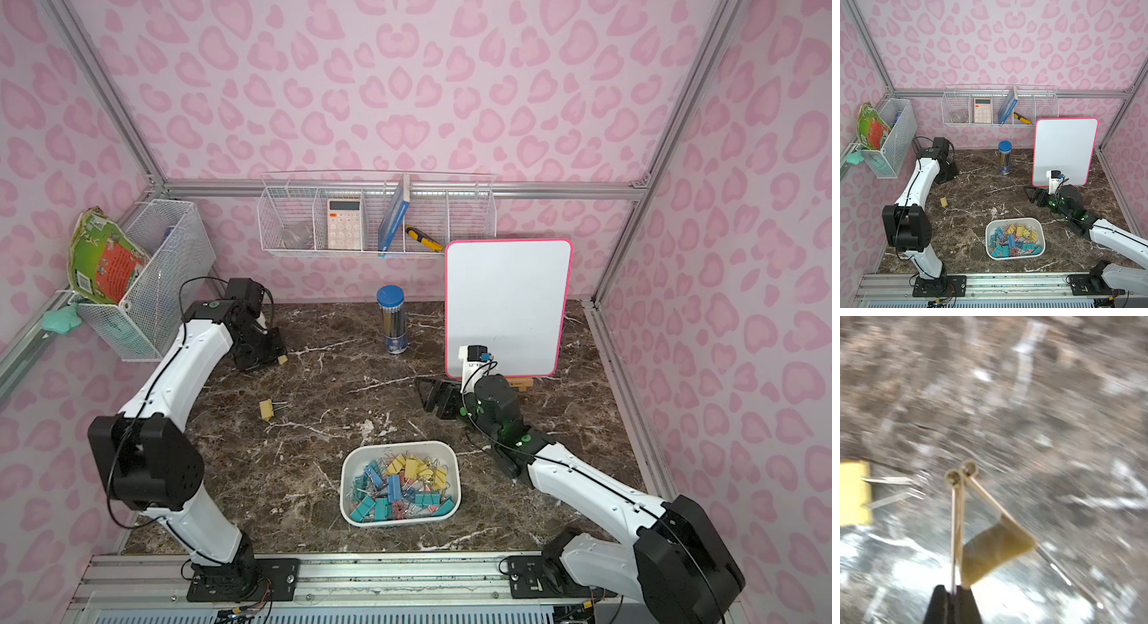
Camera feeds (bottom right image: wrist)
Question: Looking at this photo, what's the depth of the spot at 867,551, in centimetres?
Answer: roughly 25.1 centimetres

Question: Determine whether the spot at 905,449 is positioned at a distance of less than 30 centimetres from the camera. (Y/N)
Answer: Y

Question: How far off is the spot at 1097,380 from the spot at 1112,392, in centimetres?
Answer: roughly 2.0 centimetres

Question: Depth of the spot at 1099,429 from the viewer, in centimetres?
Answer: roughly 28.2 centimetres

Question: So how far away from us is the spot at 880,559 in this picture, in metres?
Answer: roughly 0.255 metres

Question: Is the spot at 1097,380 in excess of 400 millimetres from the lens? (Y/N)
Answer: N

